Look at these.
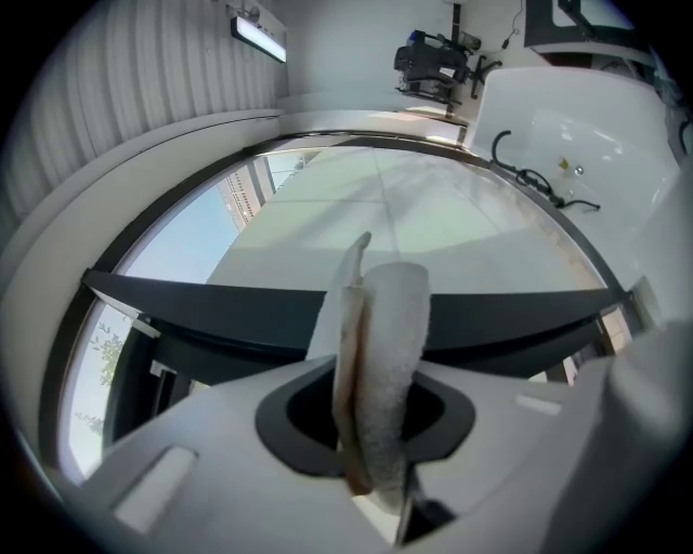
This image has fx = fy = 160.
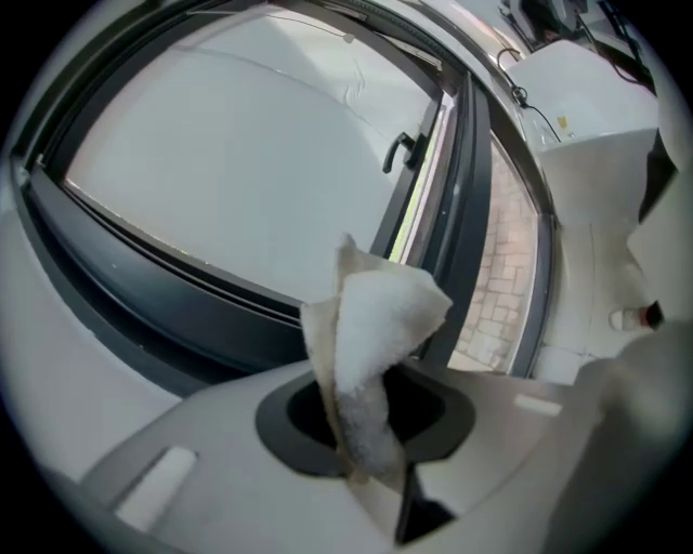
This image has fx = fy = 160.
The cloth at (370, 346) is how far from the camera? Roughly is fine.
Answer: 3 inches
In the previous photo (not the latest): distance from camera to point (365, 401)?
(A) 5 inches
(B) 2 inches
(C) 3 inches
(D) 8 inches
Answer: C
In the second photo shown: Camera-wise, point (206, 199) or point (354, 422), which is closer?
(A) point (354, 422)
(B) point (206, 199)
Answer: A
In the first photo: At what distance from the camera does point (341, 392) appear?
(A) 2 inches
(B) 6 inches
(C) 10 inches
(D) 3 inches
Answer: D
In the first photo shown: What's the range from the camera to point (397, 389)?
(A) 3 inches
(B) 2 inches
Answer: A
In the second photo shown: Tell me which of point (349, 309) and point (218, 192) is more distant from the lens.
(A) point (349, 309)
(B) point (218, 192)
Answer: B
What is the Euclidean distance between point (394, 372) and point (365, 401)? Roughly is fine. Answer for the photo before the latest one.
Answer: 1 inch
